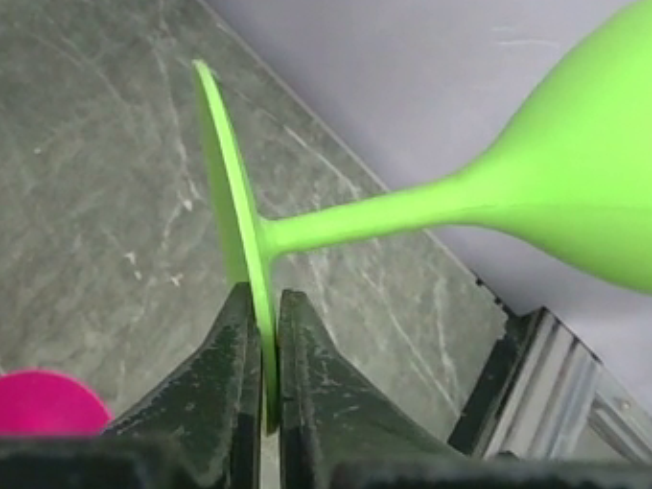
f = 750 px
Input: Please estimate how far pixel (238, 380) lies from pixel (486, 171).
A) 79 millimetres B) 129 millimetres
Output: A) 79 millimetres
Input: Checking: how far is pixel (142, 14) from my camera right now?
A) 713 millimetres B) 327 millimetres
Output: A) 713 millimetres
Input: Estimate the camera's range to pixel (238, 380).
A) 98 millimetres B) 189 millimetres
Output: A) 98 millimetres
